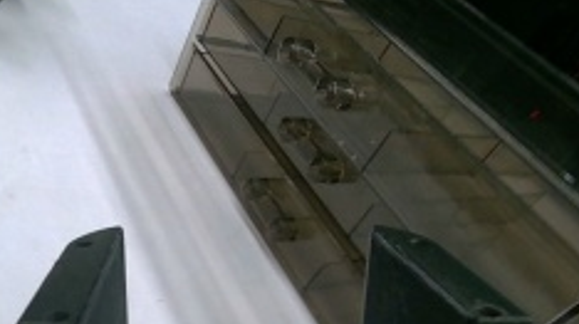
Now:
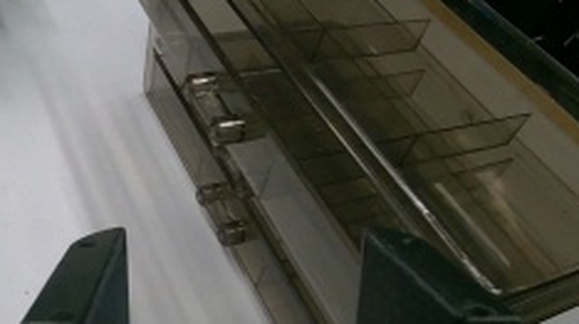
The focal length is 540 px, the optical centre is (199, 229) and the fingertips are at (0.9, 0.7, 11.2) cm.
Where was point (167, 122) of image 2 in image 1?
[198, 120]
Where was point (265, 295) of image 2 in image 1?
[317, 300]
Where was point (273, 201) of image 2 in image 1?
[372, 181]
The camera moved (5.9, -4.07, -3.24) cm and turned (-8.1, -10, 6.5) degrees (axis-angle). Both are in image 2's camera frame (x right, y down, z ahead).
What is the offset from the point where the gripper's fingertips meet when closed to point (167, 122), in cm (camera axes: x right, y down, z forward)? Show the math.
In image 1: (198, 120)
Lens distortion: small
With the camera's turn undone = (198, 120) rotated by (8.1, 10, -6.5) degrees = (277, 31)
Parallax in x = 277 - 167 = 110 px
Pixels from centre = 277 - 199 = 78 px
Depth = (focal length * move right - pixels from centre * move ahead) / parallax = (540 * 5.9 - 78 * (-3.24)) / 110 = (3186 - (-252.72)) / 110 = 3438.72 / 110 = 31.3 cm
Right of the camera = (x - centre x) * depth / focal length = (167 - 199) * 31.3 / 540 = -1.9 cm
Down from the camera = (y - centre y) * depth / focal length = (122 - 229) * 31.3 / 540 = -6.2 cm
From the fingertips = (right, down, depth) - fingertips = (-1.9, -6.2, 31.3) - (0.9, 0.7, 11.2) = (-2.8, -6.9, 20.1) cm
Between the fingers? no
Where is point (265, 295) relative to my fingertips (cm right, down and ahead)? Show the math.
In image 1: (317, 300)
Lens distortion: small
With the camera's turn undone = (317, 300) rotated by (8.1, 10, -6.5) degrees = (423, 205)
Parallax in x = 423 - 265 = 158 px
Pixels from centre = 423 - 199 = 224 px
Depth = (focal length * move right - pixels from centre * move ahead) / parallax = (540 * 5.9 - 224 * (-3.24)) / 158 = (3186 - (-725.76)) / 158 = 3911.76 / 158 = 24.8 cm
Right of the camera = (x - centre x) * depth / focal length = (265 - 199) * 24.8 / 540 = 3.0 cm
Down from the camera = (y - centre y) * depth / focal length = (295 - 229) * 24.8 / 540 = 3.0 cm
From the fingertips = (right, down, depth) - fingertips = (3.0, 3.0, 24.8) - (0.9, 0.7, 11.2) = (2.1, 2.3, 13.6) cm
Between the fingers? no
